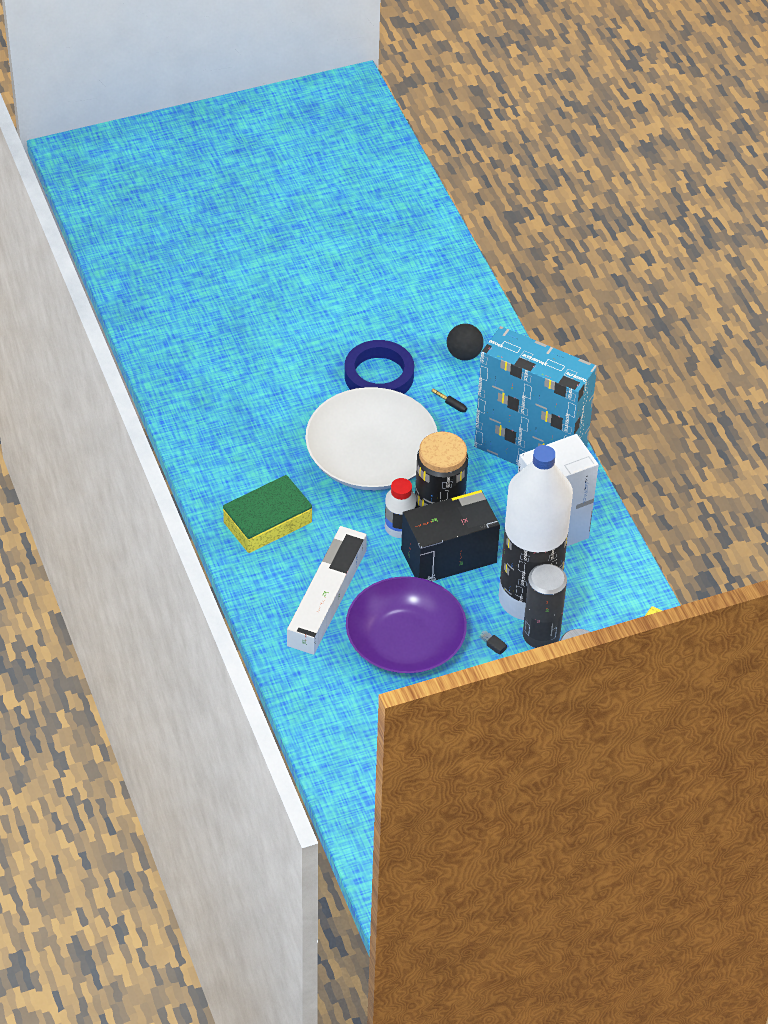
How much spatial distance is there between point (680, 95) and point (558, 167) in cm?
35.8

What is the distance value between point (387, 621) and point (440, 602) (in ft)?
0.26

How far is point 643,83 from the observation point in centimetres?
560.9

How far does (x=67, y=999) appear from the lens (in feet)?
13.66

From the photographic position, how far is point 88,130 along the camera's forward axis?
4.32 m

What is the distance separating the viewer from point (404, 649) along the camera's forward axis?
3644 mm

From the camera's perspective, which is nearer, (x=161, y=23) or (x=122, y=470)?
(x=122, y=470)

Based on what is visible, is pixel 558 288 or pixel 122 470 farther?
pixel 558 288

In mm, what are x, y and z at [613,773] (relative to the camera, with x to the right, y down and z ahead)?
(278, 317, 3150)

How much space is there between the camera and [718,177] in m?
5.42

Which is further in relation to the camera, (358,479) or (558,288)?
(558,288)

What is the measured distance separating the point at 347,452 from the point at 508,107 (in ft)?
6.14

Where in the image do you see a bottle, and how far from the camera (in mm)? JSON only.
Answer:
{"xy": [533, 526], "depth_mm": 3525}

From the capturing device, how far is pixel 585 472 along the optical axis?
3.66 m

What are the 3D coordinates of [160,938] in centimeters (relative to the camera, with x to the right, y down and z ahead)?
(-36.4, 69.5, 423.8)

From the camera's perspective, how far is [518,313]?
5160 millimetres

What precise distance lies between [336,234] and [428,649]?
2.762 ft

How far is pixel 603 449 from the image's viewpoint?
4.94m
